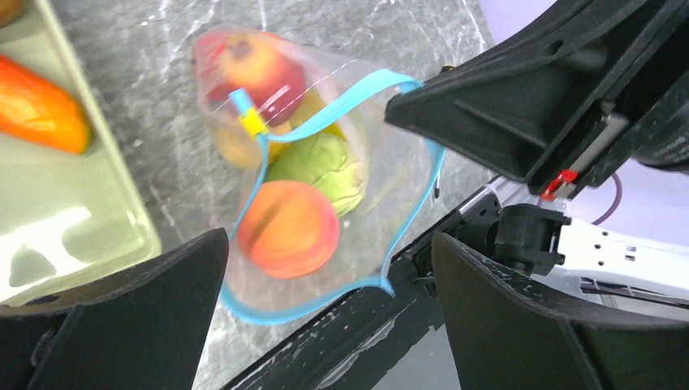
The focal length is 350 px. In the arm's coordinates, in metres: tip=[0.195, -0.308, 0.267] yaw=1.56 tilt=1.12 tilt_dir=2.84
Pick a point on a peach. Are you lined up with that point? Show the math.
Peach: at (288, 231)
Going straight down, the gripper lands at: (254, 242)
Offset right in the picture: about 0.019 m
Offset up in the picture: about 0.008 m
Picture right, in the arm's axes = (cos(yaw), sin(yaw)) = (cos(1.56), sin(1.56)) = (0.011, 1.000)
Picture up, in the arm's axes = (-sin(yaw), cos(yaw)) = (-1.000, 0.011)
Move = offset right * picture right + offset up * picture up = 0.019 * (0.011, 1.000) + 0.008 * (-1.000, 0.011) = (-0.008, 0.019) m
New position = tip + move = (0.195, -0.308) + (-0.008, 0.019) = (0.187, -0.289) m
Distance to move = sqrt((-0.008)^2 + 0.019^2) = 0.021 m
Lined up (within 0.02 m)? 0.021 >= 0.02, so no
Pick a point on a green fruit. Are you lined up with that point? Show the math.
Green fruit: at (319, 162)
Going straight down, the gripper lands at: (254, 242)
Offset right in the picture: about 0.063 m
Offset up in the picture: about 0.073 m
Picture right, in the arm's axes = (cos(yaw), sin(yaw)) = (cos(1.56), sin(1.56)) = (0.011, 1.000)
Picture up, in the arm's axes = (-sin(yaw), cos(yaw)) = (-1.000, 0.011)
Move = offset right * picture right + offset up * picture up = 0.063 * (0.011, 1.000) + 0.073 * (-1.000, 0.011) = (-0.072, 0.064) m
New position = tip + move = (0.195, -0.308) + (-0.072, 0.064) = (0.123, -0.244) m
Distance to move = sqrt((-0.072)^2 + 0.064^2) = 0.096 m
Lined up (within 0.02 m)? 0.096 >= 0.02, so no
